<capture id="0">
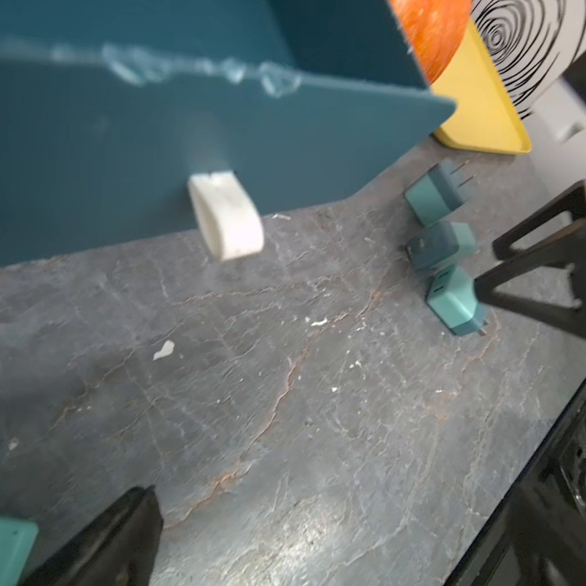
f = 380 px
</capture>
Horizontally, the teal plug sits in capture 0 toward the right.
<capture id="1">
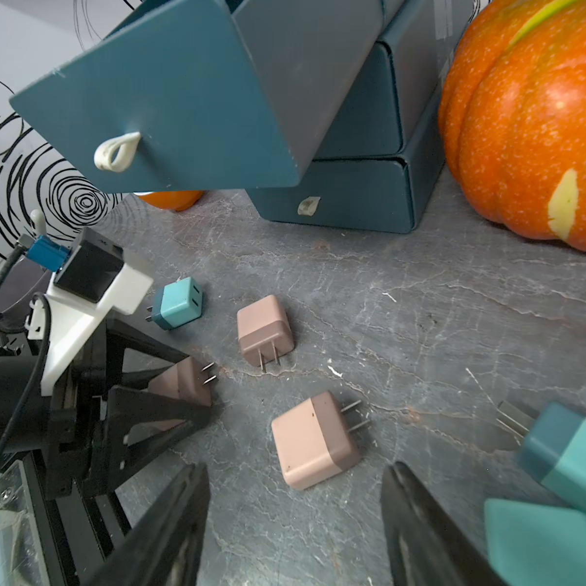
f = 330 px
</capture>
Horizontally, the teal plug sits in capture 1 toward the right.
